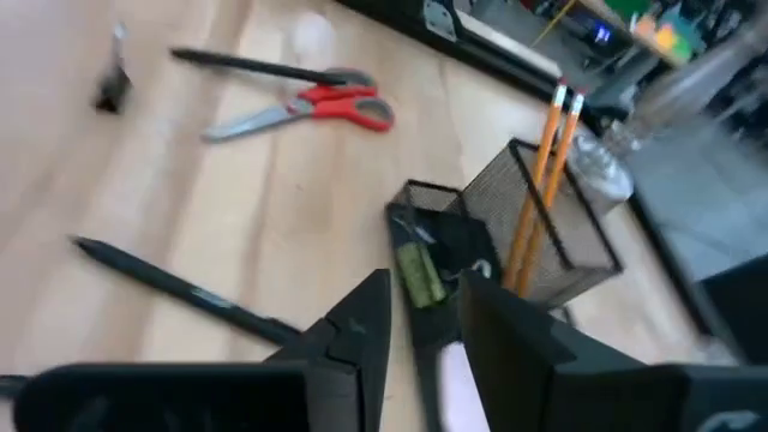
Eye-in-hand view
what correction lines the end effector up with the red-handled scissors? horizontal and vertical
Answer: 4.6 cm left and 3.1 cm up
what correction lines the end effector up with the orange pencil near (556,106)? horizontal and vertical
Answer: 11.0 cm right and 3.4 cm up
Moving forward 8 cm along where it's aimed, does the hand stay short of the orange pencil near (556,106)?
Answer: yes
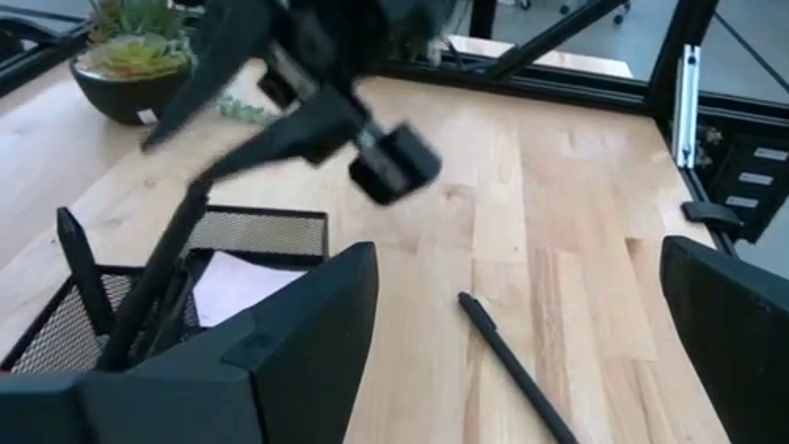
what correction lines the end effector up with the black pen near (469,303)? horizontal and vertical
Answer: 1.0 cm left and 16.4 cm down
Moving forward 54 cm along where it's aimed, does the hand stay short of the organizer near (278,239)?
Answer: no
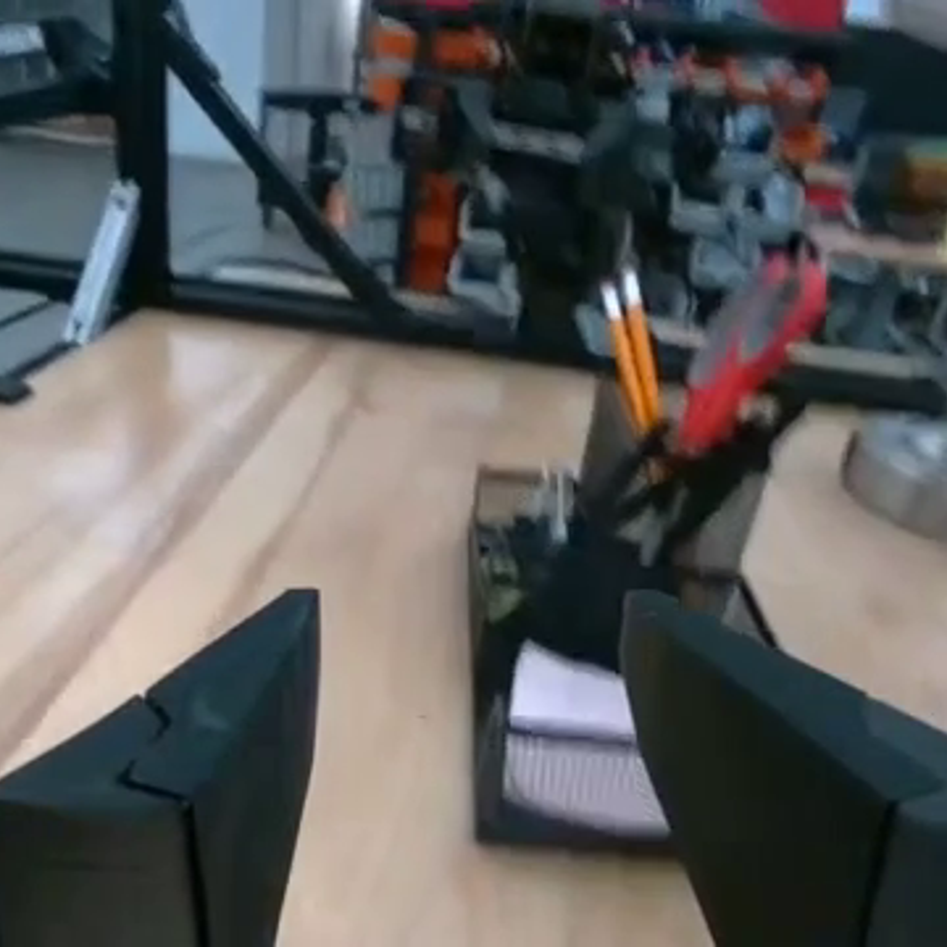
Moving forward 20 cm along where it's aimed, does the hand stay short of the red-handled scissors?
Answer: yes
